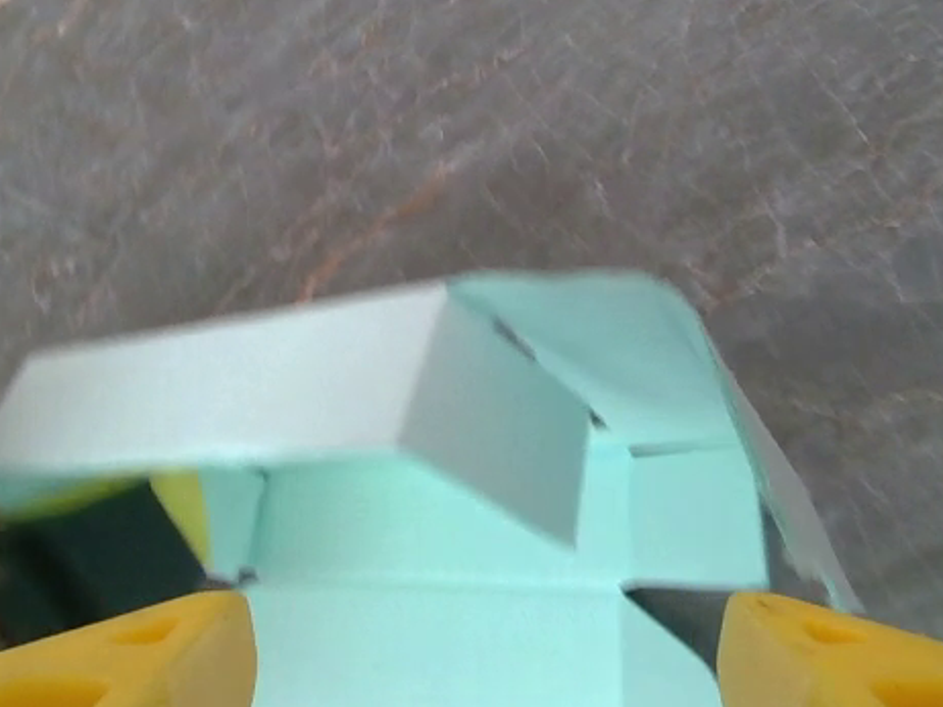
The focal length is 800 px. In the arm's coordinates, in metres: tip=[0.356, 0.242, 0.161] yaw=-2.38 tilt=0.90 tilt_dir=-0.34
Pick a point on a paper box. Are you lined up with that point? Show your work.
Paper box: pixel (445, 468)
Where the gripper would land, going straight down: (753, 605)
Gap right in the picture ≈ -0.029 m
Gap up in the picture ≈ 0.026 m
Picture right, in the arm's axes = (cos(yaw), sin(yaw)) = (cos(-2.38), sin(-2.38)) = (-0.724, -0.690)
Picture up, in the arm's axes = (-sin(yaw), cos(yaw)) = (0.690, -0.724)
Move = gap right × picture right + gap up × picture up = -0.029 × (-0.724, -0.690) + 0.026 × (0.690, -0.724) = (0.039, 0.001) m
New position = tip + move = (0.356, 0.242) + (0.039, 0.001) = (0.395, 0.243) m
Distance to move = √(0.039² + 0.001²) = 0.039 m
Lined up (within 0.02 m)? 0.039 ≥ 0.02, so no
